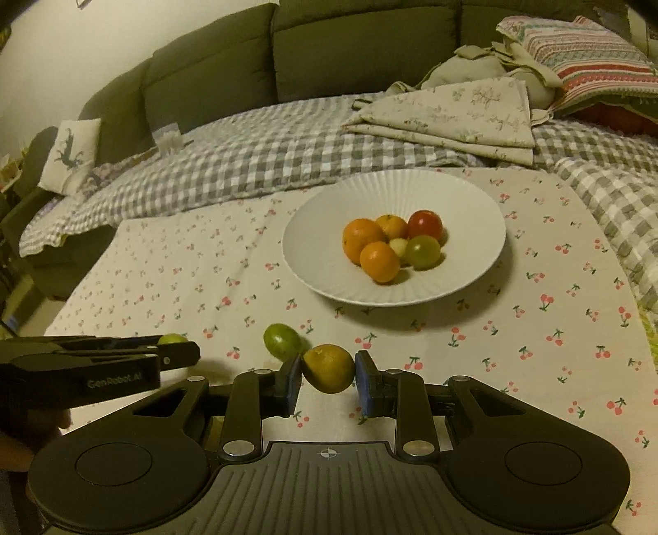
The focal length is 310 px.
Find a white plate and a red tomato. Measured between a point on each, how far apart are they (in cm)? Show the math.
White plate: pixel (329, 231), depth ≈ 32.1 cm
Red tomato: pixel (426, 224), depth ≈ 27.0 cm
Gap across the image ≈ 8.9 cm
Depth gap = 32.1 − 27.0 = 5.1 cm
Total distance = √(gap across the image² + depth gap²) = √(8.9² + 5.1²) = 10.3 cm
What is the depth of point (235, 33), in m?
0.762
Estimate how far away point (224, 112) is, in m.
0.877
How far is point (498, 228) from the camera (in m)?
0.239
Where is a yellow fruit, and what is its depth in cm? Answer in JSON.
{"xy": [329, 368], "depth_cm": 12.5}
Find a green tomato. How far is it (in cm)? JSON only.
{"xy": [422, 251], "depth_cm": 25.1}
